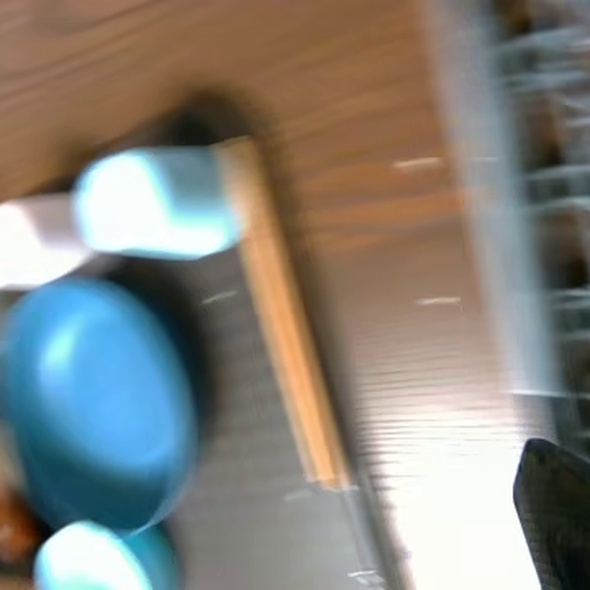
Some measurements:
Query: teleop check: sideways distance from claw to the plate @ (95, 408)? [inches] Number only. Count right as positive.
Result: -5
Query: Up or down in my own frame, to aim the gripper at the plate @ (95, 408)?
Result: down
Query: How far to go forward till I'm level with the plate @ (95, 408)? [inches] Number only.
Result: 12
